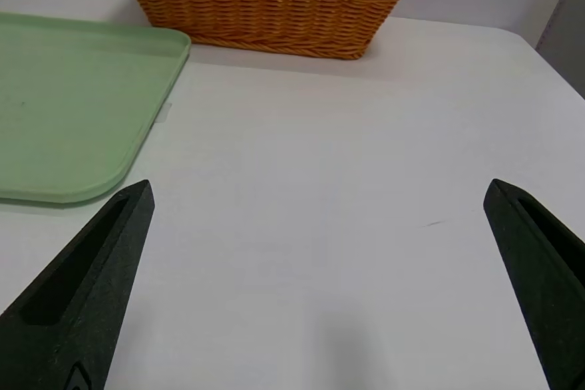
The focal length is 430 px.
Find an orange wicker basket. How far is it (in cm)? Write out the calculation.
Position in the image: (301, 12)
Edge pixels: (146, 14), (387, 14)
Apparent size = 387 − 146 = 241 px
Real size ≈ 23.5 cm
Distance from the camera = focal length × real size ÷ apparent size = 430 × 23.5 ÷ 241 = 41.9 cm
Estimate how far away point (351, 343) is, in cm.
20.6
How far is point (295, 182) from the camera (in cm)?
29.1
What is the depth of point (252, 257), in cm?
23.9
